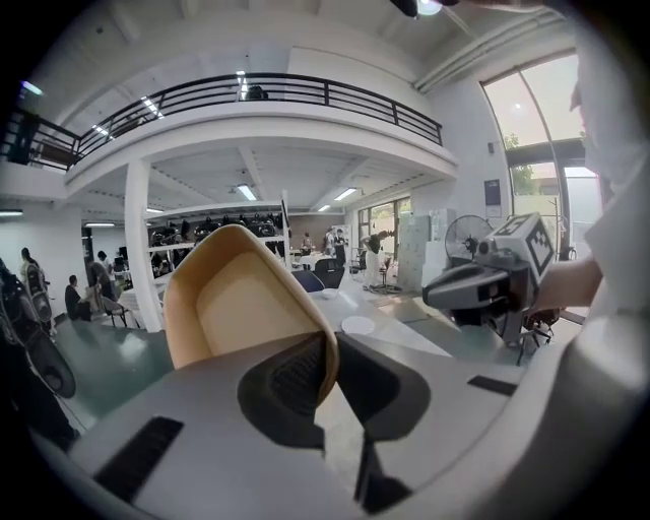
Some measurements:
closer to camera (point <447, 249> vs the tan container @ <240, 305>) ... the tan container @ <240, 305>
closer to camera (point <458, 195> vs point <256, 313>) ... point <256, 313>
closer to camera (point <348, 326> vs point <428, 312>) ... point <348, 326>
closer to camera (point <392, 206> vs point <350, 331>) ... point <350, 331>
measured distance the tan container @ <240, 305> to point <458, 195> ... 12.6ft
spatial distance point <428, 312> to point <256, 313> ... 8.9ft
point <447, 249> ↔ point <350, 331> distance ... 9.9ft
